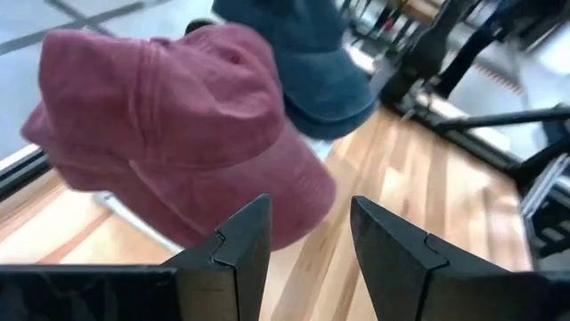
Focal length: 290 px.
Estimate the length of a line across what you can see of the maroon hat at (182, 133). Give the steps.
True size ≈ 22.2 cm
Edges: (23, 127), (299, 138)
Apparent size = sqrt((299 - 23)^2 + (138 - 127)^2) = 276 px
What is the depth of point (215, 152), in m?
0.214
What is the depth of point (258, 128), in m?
0.224
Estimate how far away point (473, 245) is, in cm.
54.4
